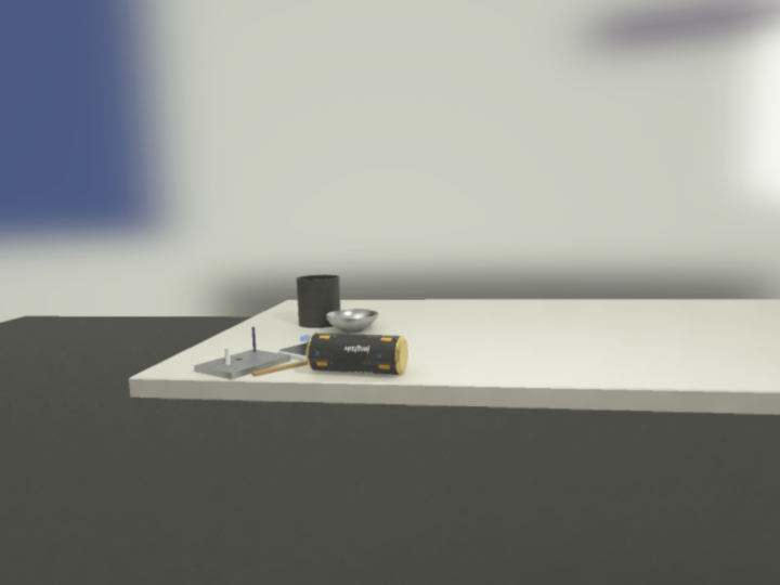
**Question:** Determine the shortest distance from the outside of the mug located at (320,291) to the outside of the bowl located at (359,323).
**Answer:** 0.8 cm

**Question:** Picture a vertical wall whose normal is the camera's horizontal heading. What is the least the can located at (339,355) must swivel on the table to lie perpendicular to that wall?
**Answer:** 74°

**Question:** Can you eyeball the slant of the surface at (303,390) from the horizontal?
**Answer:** 90°

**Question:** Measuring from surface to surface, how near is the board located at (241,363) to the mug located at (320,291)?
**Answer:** 21.0 cm

